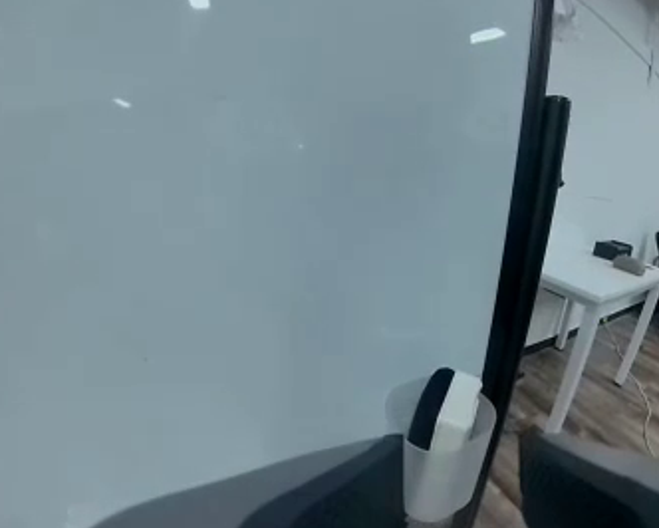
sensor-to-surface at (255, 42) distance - 5.0 inches.
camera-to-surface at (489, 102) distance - 6.3 inches.
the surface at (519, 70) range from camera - 6.2 inches.
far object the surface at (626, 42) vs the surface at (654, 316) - The surface at (654, 316).
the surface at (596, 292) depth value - 29.2 inches.
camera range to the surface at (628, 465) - 1.4 inches.
